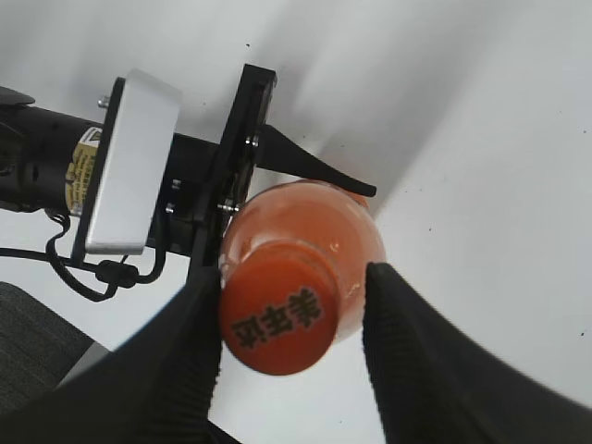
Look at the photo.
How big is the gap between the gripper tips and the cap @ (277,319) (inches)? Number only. 0.7
